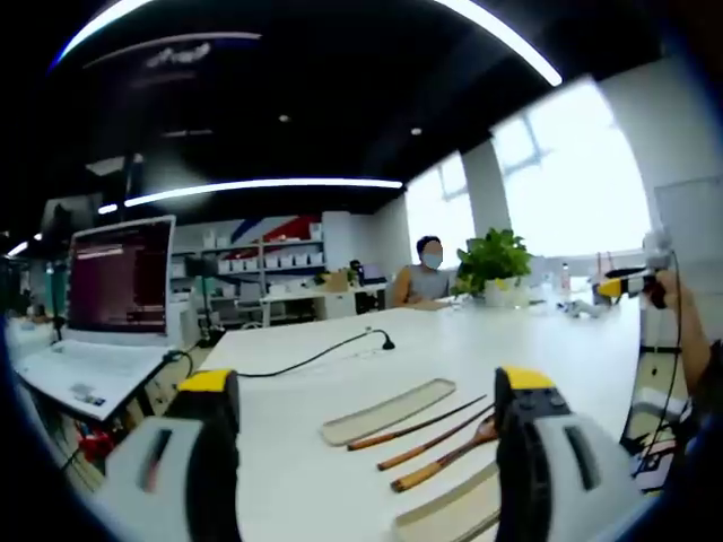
Q1. What's the range from the camera to point (435, 308), in cm? No need to be exact.
A1. ~116 centimetres

Q2. Which of point (490, 346) and point (346, 245) is at the greater distance from the camera?
A2. point (346, 245)

Q3. depth of point (273, 297)
Report lengths in cm. No need to be exact.
A3. ~285 centimetres

Q4. Work out how far point (537, 178) is from point (412, 244). Report lengths in cm. No need to be exact.
A4. ~269 centimetres

Q5. How far from the camera would you say point (412, 244) is, in cm? No need to be exact.
A5. ~441 centimetres

Q6. how far away is point (490, 346) from point (435, 308)
Report lengths in cm. No need to be exact.
A6. ~63 centimetres

Q7. depth check: point (454, 289) beyond point (537, 178)? Reply YES or NO.
A7. NO

